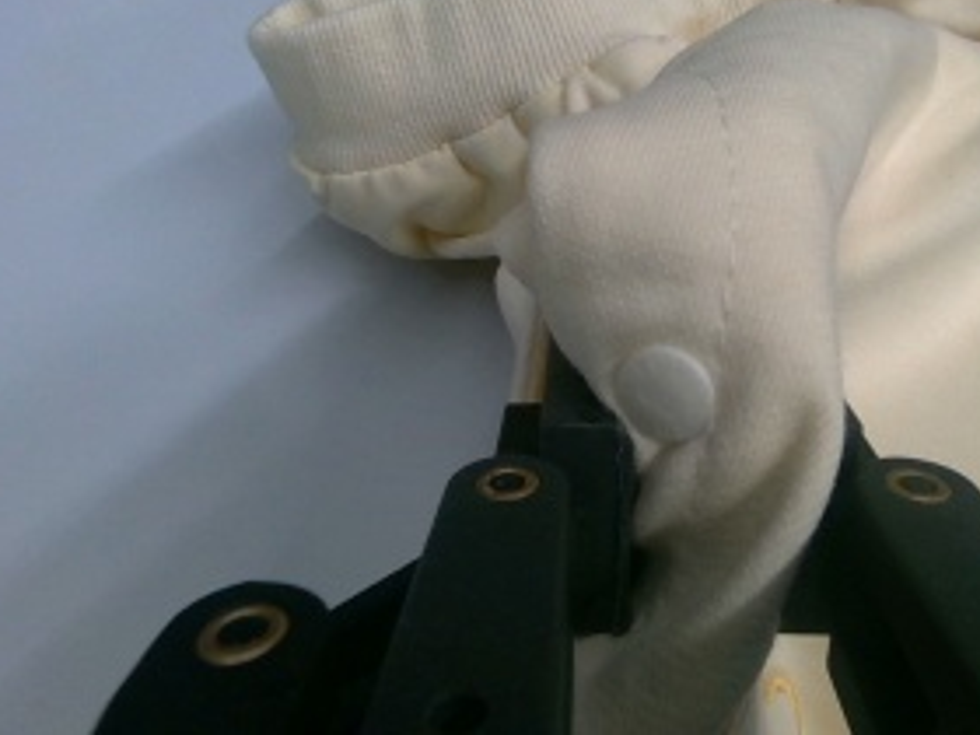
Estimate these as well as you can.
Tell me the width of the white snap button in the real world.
1.0cm
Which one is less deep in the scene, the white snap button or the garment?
The white snap button
